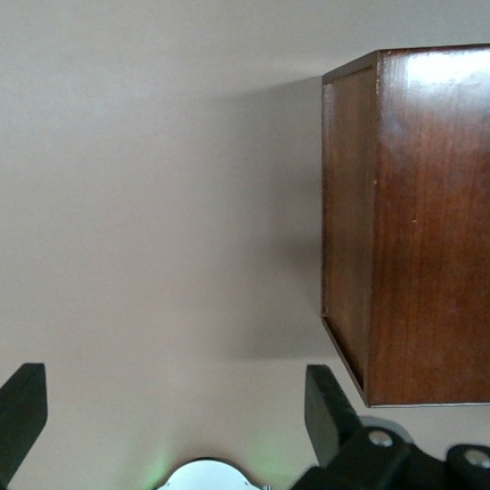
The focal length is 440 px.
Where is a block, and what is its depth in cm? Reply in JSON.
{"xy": [443, 227], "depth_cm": 40.5}
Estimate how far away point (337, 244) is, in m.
0.546
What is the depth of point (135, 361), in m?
0.684
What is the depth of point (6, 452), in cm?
12.4
